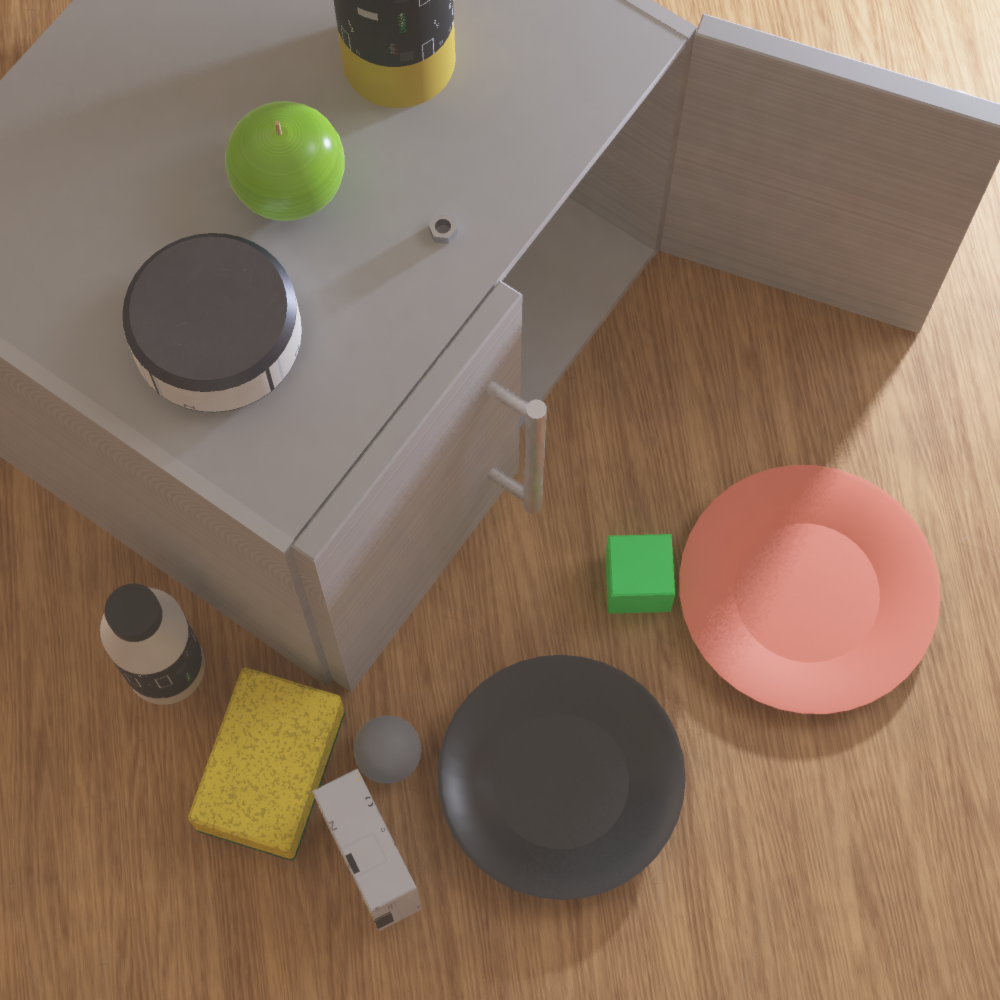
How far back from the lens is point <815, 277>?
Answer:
1.278m
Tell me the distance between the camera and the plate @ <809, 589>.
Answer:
1.239m
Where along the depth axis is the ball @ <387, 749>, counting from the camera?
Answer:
1.170m
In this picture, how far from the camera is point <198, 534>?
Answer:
1.077m
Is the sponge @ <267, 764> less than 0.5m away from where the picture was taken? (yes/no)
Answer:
no
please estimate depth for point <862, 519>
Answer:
1.248m
